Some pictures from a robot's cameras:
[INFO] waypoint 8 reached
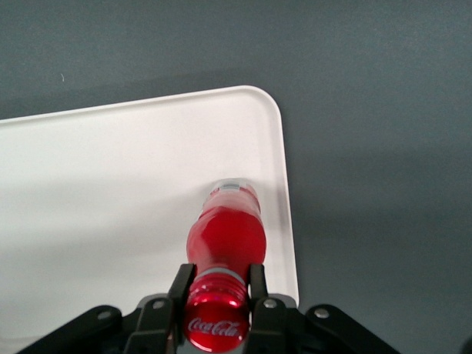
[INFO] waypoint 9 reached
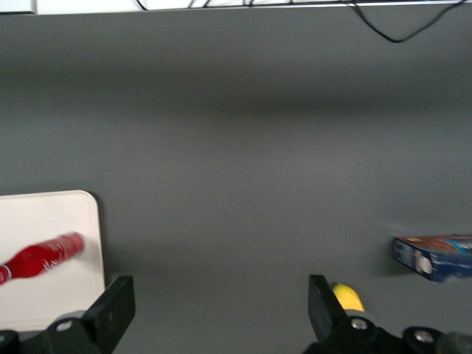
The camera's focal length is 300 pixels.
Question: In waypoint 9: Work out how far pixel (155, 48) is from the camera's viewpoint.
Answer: 570 millimeters

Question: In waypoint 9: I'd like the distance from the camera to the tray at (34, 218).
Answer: 579 millimeters

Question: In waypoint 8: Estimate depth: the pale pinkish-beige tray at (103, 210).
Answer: 307 millimeters

